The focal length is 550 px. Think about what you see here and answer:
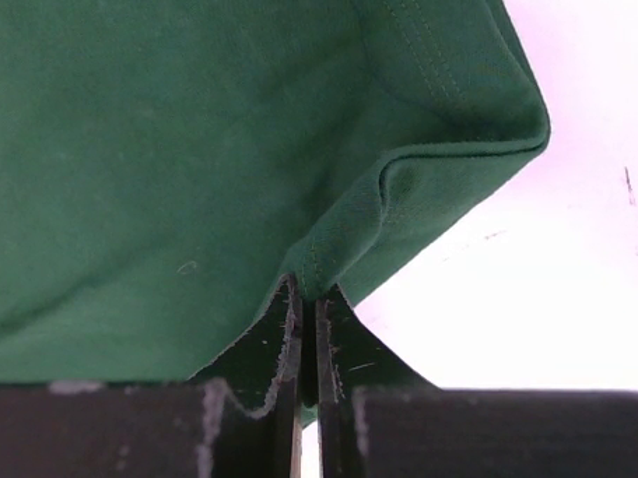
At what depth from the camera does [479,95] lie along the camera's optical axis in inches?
5.81

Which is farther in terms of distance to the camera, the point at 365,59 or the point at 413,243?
the point at 413,243

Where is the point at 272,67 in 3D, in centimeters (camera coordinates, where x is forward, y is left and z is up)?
(16.2, 1.4, 5.1)

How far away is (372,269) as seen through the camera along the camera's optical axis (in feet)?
0.591

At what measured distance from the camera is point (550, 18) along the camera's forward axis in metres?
0.143

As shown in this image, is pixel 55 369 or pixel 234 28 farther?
pixel 55 369

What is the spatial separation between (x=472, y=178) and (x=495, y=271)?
4.1 centimetres

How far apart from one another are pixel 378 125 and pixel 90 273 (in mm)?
128

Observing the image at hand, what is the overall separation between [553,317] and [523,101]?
78 millimetres

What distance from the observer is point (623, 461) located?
3.2 centimetres

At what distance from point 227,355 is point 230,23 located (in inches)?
4.20

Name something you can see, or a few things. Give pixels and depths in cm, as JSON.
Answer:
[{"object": "green hem", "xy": [420, 186], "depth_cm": 15.6}]

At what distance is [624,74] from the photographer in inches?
5.71

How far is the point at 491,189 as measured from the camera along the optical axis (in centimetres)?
16.2

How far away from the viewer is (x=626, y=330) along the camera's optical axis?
0.181 m

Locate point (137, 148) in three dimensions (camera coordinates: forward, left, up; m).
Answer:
(0.186, 0.062, 0.031)

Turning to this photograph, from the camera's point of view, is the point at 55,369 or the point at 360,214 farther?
the point at 55,369

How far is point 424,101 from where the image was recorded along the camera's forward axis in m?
0.153
